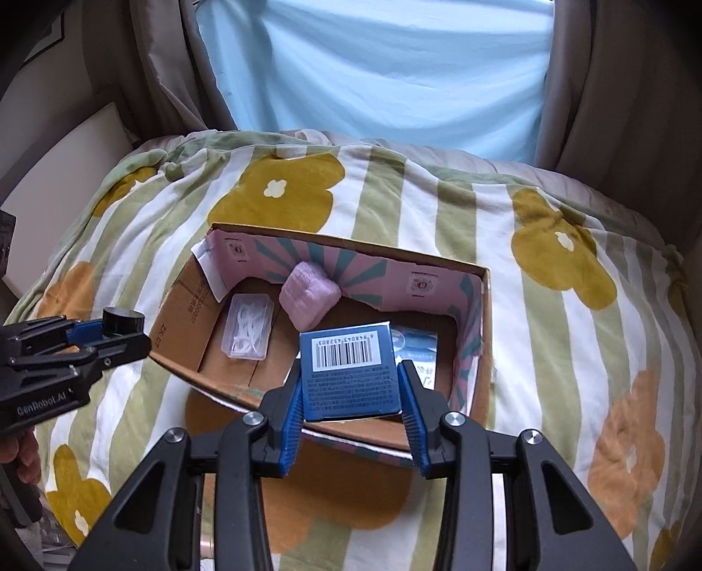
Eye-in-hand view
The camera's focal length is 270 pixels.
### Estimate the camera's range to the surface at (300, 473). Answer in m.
Approximately 0.235 metres

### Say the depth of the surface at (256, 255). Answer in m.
Approximately 0.308 metres

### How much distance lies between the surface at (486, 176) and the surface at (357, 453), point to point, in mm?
Approximately 559 millimetres

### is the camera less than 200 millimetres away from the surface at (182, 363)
No

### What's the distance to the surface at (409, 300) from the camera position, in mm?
Approximately 297 millimetres

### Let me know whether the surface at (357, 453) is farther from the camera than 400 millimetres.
No

